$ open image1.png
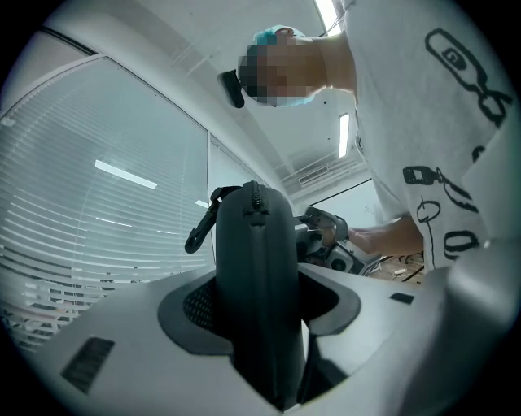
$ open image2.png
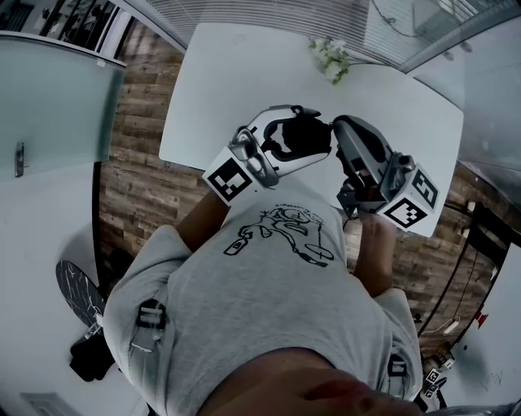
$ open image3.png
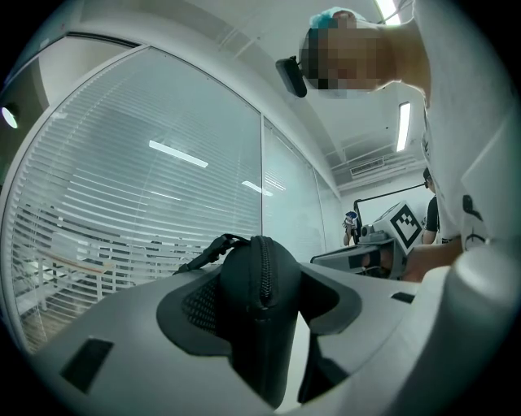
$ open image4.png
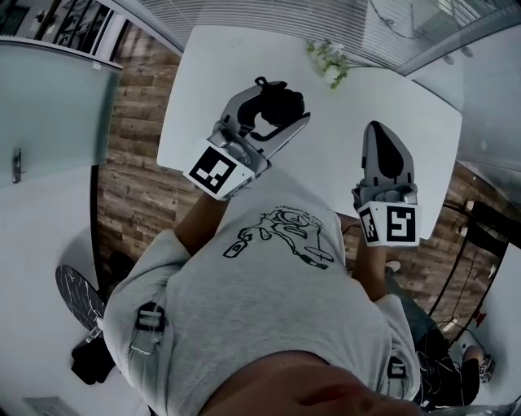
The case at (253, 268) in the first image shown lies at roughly 6.9 cm from the camera.
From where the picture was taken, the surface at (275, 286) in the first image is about 6.9 cm away.
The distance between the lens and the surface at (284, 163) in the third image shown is 104.9 cm.
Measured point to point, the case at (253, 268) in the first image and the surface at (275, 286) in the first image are 1.9 cm apart.
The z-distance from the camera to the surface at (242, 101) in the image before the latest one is 79.3 cm.
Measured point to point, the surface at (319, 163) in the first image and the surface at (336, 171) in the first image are 52.6 cm apart.
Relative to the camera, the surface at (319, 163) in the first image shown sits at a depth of 335.3 cm.
